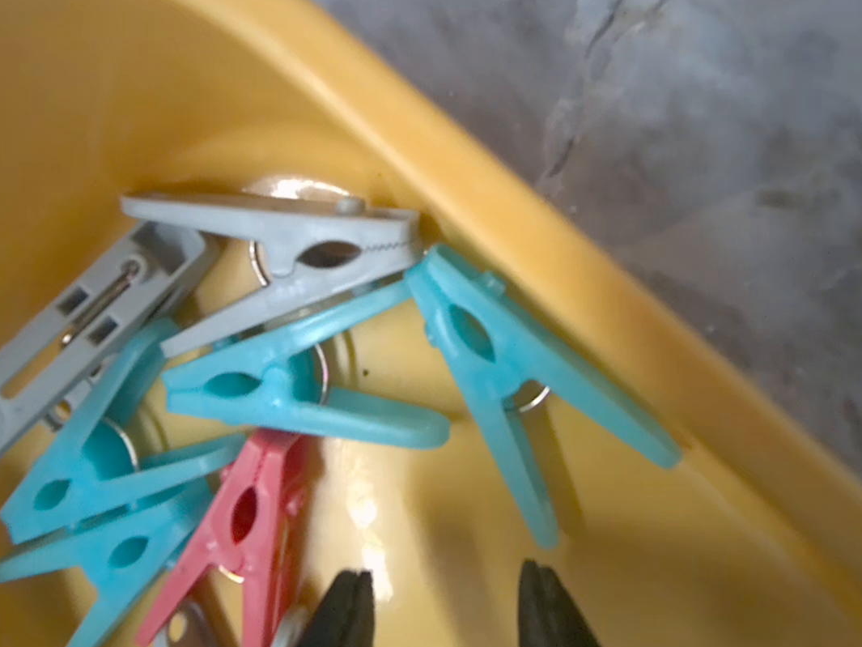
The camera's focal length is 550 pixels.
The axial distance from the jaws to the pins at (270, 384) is 22 millimetres.
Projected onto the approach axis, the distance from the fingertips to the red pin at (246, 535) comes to 14 millimetres.
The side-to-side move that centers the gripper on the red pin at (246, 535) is 41 millimetres to the left.
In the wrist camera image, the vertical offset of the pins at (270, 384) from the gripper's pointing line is 26 millimetres up.
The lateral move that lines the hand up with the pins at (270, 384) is 35 millimetres to the left.
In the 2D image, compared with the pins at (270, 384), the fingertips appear lower.
